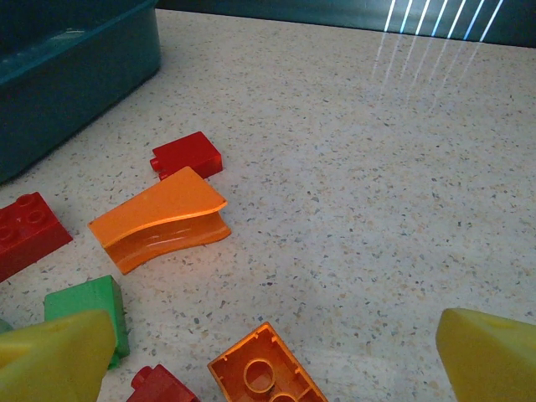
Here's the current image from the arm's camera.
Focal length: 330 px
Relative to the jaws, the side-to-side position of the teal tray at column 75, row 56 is 13.6 cm left.
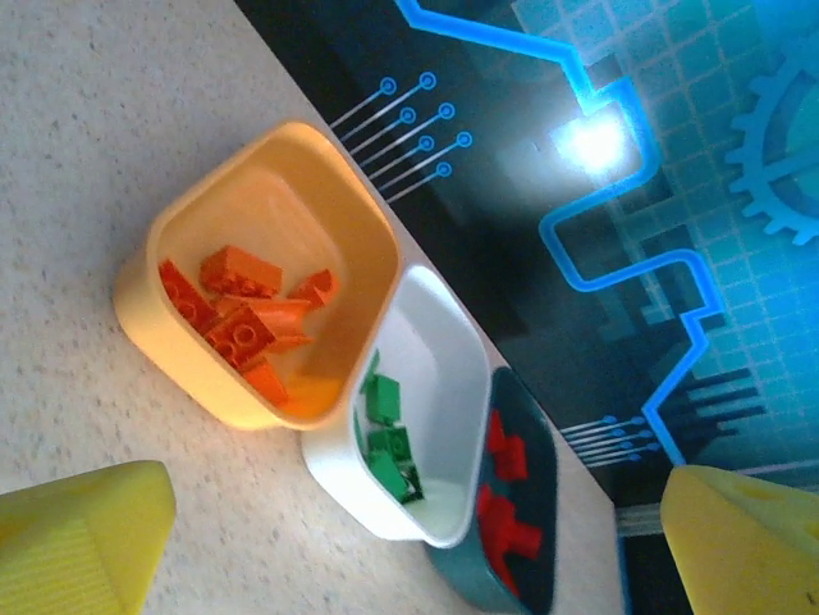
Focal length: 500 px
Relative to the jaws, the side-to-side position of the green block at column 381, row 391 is 3.2 cm left.
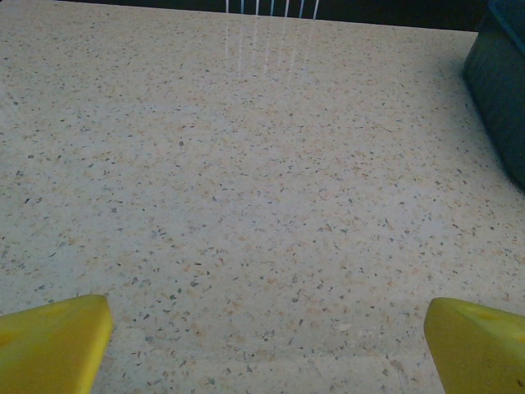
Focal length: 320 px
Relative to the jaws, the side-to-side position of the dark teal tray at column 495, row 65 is 19.8 cm right.
